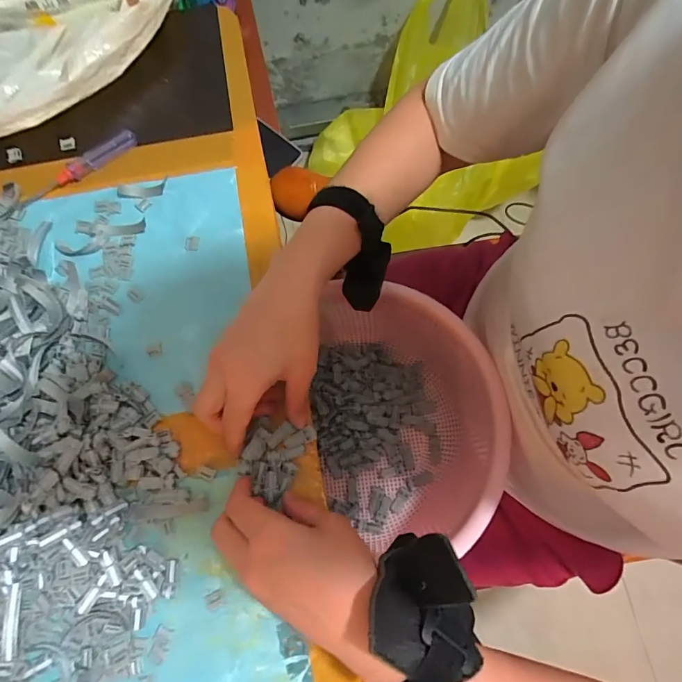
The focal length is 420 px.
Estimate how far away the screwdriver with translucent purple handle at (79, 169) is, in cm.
40.6
